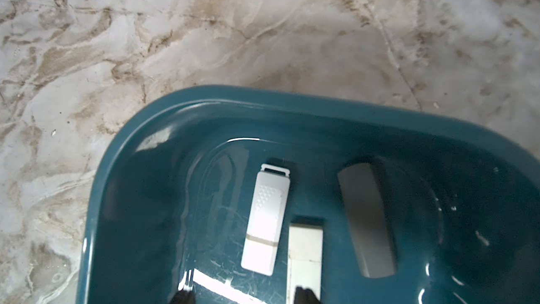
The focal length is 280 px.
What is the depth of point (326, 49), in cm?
15.2
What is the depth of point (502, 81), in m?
0.136
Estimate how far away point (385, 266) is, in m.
0.140
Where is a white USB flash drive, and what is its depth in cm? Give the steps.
Pixel: (272, 184)
Endpoints: (249, 216), (282, 222)
Apparent size = √((282 − 249)² + (222 − 216)²) = 34 px
Actual size ≈ 1.8 cm
Distance from the camera = focal length × actual size ÷ apparent size = 280 × 1.8 ÷ 34 = 14.8 cm
